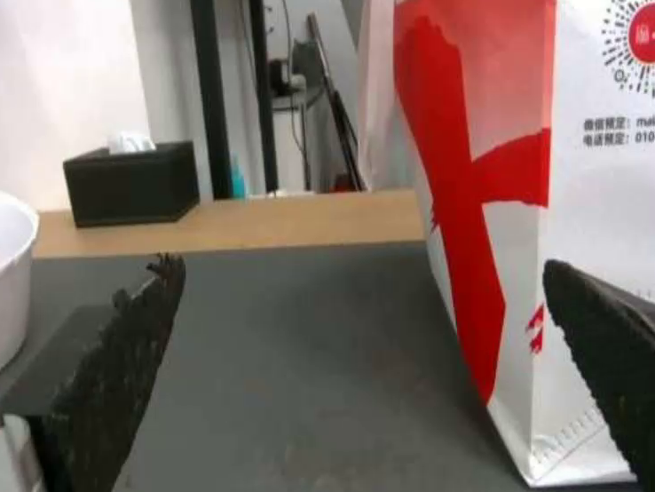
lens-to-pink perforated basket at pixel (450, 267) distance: no pink perforated basket in view
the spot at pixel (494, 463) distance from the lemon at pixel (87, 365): can't see any lemon
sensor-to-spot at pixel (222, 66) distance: 1.165 metres
